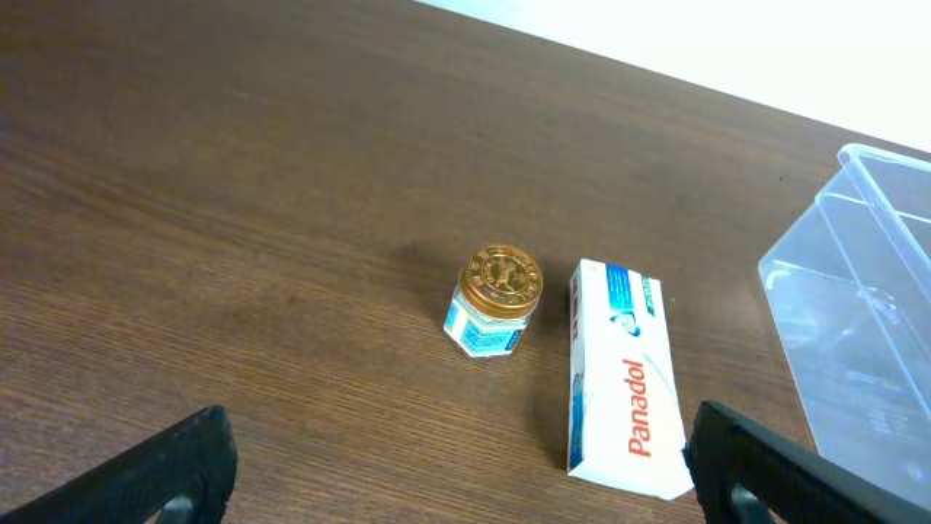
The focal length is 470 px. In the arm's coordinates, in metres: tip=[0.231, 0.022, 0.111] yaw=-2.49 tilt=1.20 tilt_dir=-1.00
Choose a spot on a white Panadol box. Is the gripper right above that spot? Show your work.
White Panadol box: at (624, 379)
Spot straight below the gripper: below the image
Gap right in the image: about 0.100 m
Gap up in the image: about 0.073 m
Image right, in the arm's axes = (cos(yaw), sin(yaw)) = (cos(-2.49), sin(-2.49)) = (-0.795, -0.606)
Image up, in the arm's axes = (-sin(yaw), cos(yaw)) = (0.606, -0.795)
Move = gap right * image right + gap up * image up = 0.100 * (-0.795, -0.606) + 0.073 * (0.606, -0.795) = (-0.035, -0.119) m
Target = tip + move = (0.231, 0.022) + (-0.035, -0.119) = (0.196, -0.097) m
Length of the move = sqrt((-0.035)^2 + (-0.119)^2) = 0.124 m
Lined up (within 0.02 m)? 0.124 >= 0.02, so no
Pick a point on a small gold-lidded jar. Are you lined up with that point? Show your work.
Small gold-lidded jar: at (495, 302)
Spot straight below the gripper: below the image
Gap right in the image: about 0.030 m
Gap up in the image: about 0.093 m
Image right, in the arm's axes = (cos(yaw), sin(yaw)) = (cos(-2.49), sin(-2.49)) = (-0.795, -0.606)
Image up, in the arm's axes = (-sin(yaw), cos(yaw)) = (0.606, -0.795)
Move = gap right * image right + gap up * image up = 0.030 * (-0.795, -0.606) + 0.093 * (0.606, -0.795) = (0.033, -0.092) m
Target = tip + move = (0.231, 0.022) + (0.033, -0.092) = (0.264, -0.070) m
Length of the move = sqrt(0.033^2 + (-0.092)^2) = 0.098 m
Lined up (within 0.02 m)? 0.098 >= 0.02, so no
